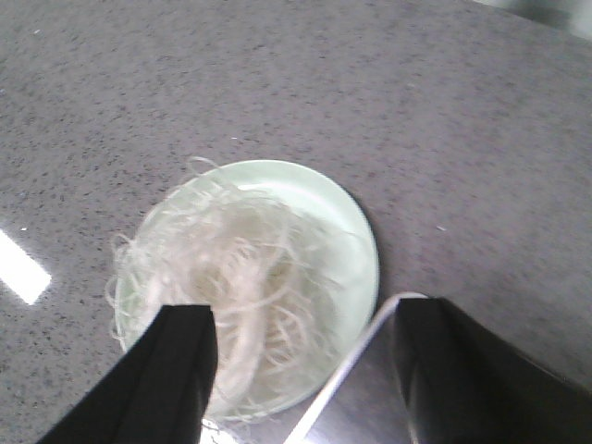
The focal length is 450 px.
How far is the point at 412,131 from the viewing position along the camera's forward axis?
0.360 metres

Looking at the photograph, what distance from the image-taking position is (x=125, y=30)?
0.466 metres

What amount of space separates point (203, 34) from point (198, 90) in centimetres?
6.7

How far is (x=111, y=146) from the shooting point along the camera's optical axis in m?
0.407

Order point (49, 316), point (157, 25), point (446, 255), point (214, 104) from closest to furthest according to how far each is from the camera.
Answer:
point (446, 255), point (49, 316), point (214, 104), point (157, 25)

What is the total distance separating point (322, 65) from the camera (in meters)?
0.404

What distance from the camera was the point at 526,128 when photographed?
345 mm

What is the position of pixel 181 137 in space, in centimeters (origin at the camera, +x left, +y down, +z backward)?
(9.7, -6.4, -39.8)

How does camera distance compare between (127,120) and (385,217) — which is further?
(127,120)

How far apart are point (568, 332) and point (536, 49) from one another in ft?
0.740

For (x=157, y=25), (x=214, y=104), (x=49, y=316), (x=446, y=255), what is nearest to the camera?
(x=446, y=255)

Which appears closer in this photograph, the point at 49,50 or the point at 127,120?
the point at 127,120

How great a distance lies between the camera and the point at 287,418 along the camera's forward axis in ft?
0.944

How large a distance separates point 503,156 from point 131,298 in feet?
0.944

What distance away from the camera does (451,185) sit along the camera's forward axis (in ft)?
1.099

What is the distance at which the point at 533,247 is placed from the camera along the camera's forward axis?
30.7 cm

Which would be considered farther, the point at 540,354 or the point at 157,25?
the point at 157,25

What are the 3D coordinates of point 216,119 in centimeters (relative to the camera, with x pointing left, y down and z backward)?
(6.7, -8.0, -39.9)

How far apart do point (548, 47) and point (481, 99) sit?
0.240 ft

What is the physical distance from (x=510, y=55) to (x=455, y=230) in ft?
0.536

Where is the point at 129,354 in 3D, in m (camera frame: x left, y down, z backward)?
(0.031, 0.028, -0.088)

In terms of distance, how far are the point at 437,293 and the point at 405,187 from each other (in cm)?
8.2

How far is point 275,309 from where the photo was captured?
0.875 feet
